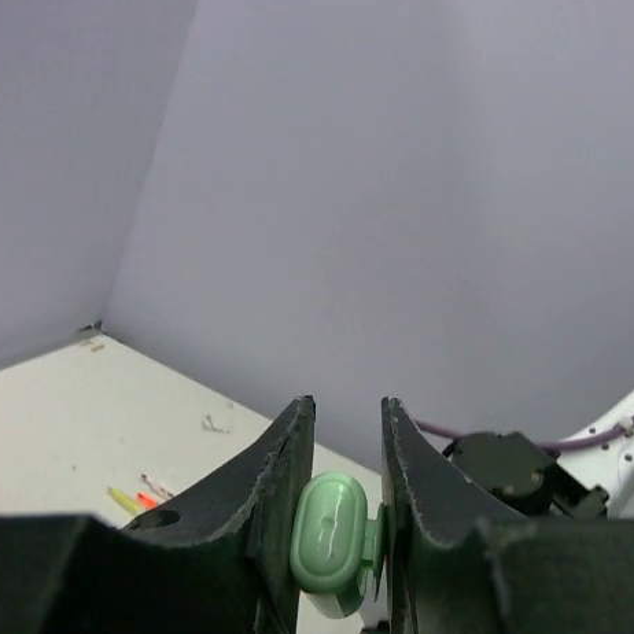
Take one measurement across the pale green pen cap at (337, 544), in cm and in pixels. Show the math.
Actual size ≈ 2.9 cm
Edges: (330, 616), (346, 473)
Size in the image = √((346 − 330)² + (616 − 473)²) = 144 px
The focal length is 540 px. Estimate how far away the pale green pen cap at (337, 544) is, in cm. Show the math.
Depth = focal length × actual size / size in the image = 540 × 2.9 / 144 = 10.9 cm
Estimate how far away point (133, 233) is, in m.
0.899
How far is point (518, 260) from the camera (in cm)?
78.3
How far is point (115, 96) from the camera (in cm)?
72.0
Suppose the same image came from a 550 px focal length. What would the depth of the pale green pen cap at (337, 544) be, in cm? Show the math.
Depth = focal length × actual size / size in the image = 550 × 2.9 / 144 = 11.1 cm
